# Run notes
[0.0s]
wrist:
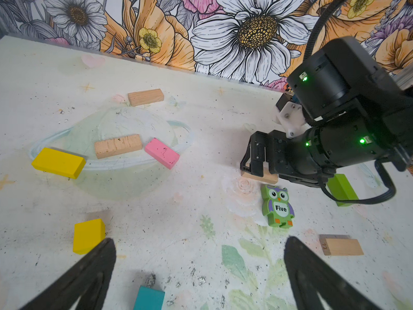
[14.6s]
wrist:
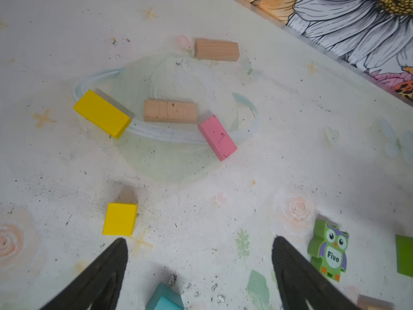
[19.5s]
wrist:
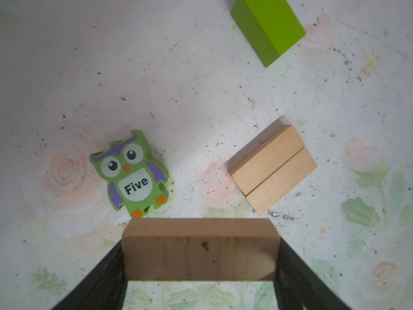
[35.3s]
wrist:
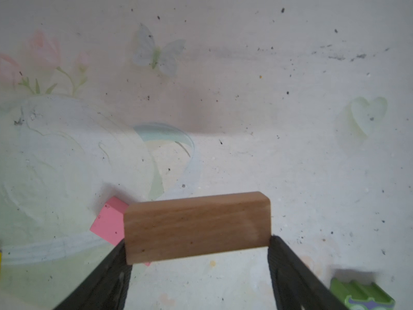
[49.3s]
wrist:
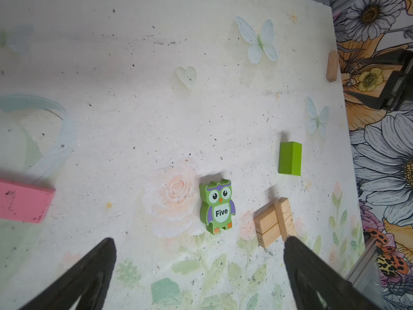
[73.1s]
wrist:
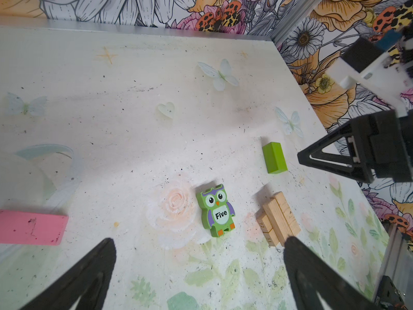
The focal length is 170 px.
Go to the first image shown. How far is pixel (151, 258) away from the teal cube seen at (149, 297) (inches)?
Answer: 1.9 in
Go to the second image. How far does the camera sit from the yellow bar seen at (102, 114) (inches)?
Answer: 8.5 in
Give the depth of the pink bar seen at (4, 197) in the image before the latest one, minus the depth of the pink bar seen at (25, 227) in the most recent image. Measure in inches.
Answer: -1.1 in
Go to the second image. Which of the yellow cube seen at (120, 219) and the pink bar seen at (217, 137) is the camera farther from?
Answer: the pink bar
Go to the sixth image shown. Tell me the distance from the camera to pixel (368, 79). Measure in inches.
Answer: 7.7 in
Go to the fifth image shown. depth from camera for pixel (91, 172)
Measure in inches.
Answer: 7.7 in
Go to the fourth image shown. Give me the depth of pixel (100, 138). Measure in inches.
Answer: 6.0 in
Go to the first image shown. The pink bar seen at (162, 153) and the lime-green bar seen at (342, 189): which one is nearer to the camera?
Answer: the pink bar
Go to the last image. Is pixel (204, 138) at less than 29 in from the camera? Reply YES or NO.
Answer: YES
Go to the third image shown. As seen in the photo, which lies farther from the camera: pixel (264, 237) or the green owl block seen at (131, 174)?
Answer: the green owl block seen at (131, 174)
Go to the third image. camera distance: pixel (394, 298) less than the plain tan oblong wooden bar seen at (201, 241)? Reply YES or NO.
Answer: NO
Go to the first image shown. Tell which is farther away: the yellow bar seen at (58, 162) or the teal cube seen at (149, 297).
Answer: the yellow bar
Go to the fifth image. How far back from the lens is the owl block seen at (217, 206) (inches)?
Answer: 10.3 in
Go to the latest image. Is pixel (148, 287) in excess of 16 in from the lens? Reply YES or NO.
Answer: NO
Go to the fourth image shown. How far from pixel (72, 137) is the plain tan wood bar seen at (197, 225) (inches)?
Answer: 5.4 in
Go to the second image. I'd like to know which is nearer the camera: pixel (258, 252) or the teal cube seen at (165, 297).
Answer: the teal cube seen at (165, 297)
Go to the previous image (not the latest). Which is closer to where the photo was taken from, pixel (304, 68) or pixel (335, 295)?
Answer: pixel (335, 295)
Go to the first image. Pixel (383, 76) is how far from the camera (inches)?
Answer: 6.8 in
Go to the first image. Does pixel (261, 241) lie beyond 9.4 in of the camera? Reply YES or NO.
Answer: YES
